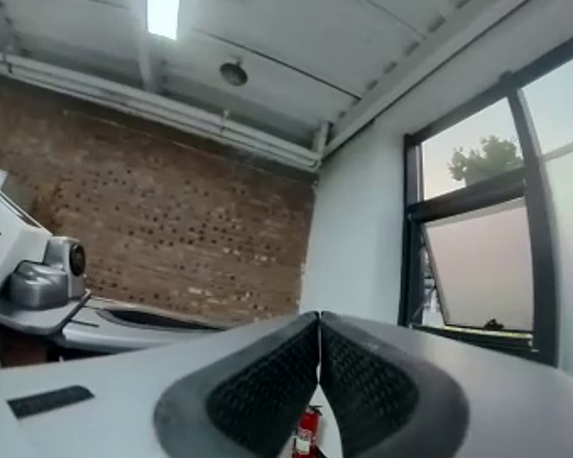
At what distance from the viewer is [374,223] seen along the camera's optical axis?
166.2cm

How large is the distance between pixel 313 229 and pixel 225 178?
1.027 metres

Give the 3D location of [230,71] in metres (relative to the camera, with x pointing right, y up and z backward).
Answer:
(-0.383, 0.985, -1.439)

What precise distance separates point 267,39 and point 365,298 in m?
1.931

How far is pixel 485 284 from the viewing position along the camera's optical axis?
1.311 metres

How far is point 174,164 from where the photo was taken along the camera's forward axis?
2.344 meters

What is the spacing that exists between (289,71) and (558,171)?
6.419ft

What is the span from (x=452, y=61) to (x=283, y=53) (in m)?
1.220

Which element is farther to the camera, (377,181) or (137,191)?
(137,191)

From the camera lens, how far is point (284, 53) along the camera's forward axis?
1.656m

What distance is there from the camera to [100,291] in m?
1.998

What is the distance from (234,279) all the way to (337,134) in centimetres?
168.2

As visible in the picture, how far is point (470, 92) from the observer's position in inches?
49.96

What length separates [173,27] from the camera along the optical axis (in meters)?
1.171

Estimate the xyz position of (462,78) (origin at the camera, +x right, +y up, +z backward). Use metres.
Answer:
(1.097, 0.919, -1.196)

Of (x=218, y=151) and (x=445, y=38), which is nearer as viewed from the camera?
(x=445, y=38)

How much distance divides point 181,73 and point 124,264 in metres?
1.793

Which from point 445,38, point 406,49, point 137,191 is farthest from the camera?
point 137,191

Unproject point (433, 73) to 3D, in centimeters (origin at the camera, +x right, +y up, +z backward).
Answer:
(95.6, 100.2, -130.5)

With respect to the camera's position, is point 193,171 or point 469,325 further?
point 193,171

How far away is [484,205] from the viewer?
3.865 ft

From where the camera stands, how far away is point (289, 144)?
90.59 inches

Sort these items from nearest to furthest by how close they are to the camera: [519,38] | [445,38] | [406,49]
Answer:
[519,38] < [445,38] < [406,49]
